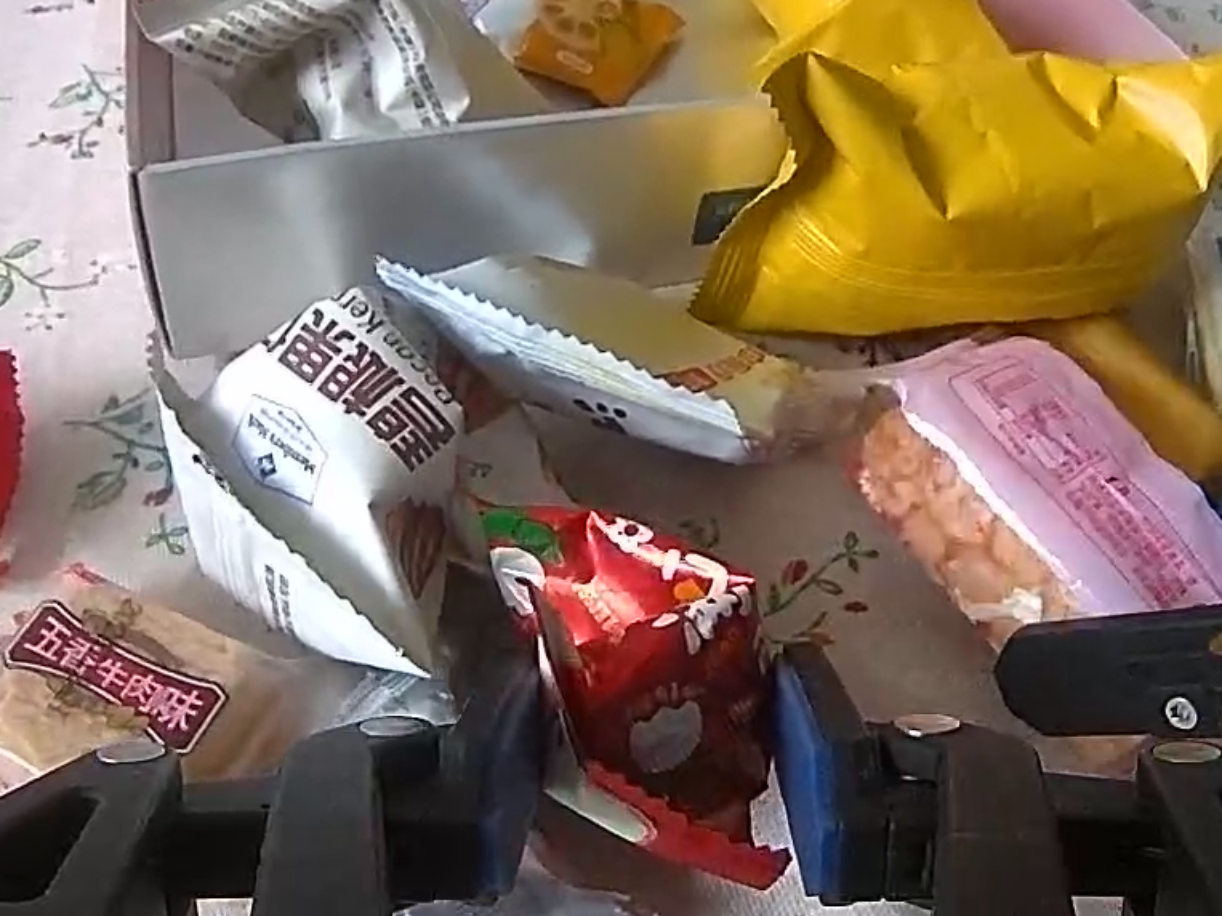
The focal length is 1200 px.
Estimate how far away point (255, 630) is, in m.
0.186
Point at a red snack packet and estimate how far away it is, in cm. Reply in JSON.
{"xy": [654, 674], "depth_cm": 13.6}
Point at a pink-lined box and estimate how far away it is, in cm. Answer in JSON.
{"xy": [414, 210], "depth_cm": 21.6}
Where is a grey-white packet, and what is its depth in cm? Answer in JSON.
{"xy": [329, 48], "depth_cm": 23.4}
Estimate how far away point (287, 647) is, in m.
0.181
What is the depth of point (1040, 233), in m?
0.210
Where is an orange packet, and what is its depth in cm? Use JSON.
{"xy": [583, 34], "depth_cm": 30.2}
